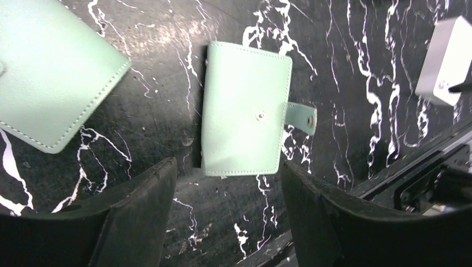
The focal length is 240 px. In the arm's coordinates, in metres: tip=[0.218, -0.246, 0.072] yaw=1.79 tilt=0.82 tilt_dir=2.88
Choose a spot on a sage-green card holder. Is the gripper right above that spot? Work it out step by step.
Sage-green card holder: pixel (63, 68)
Where the gripper would land: (204, 150)
Error right in the picture ≈ -0.085 m
Error up in the picture ≈ 0.057 m
Picture right, in the arm's axes = (cos(yaw), sin(yaw)) = (cos(1.79), sin(1.79)) = (-0.217, 0.976)
Picture up, in the arm's axes = (-sin(yaw), cos(yaw)) = (-0.976, -0.217)
Move = error right · picture right + error up · picture up = -0.085 · (-0.217, 0.976) + 0.057 · (-0.976, -0.217) = (-0.037, -0.095) m
Target = tip + move = (0.218, -0.246) + (-0.037, -0.095) = (0.181, -0.341) m
Length of the move = √((-0.037)² + (-0.095)²) = 0.102 m
Lined up (within 0.02 m)? 0.102 ≥ 0.02, so no
